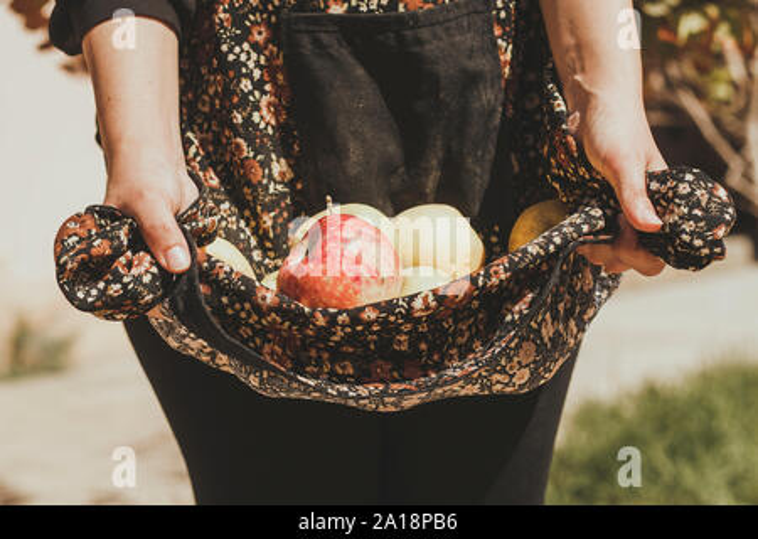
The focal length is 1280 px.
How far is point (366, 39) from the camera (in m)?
0.882
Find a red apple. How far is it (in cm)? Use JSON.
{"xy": [341, 265], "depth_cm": 85.6}
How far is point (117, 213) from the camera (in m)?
0.809
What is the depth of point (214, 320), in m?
0.819
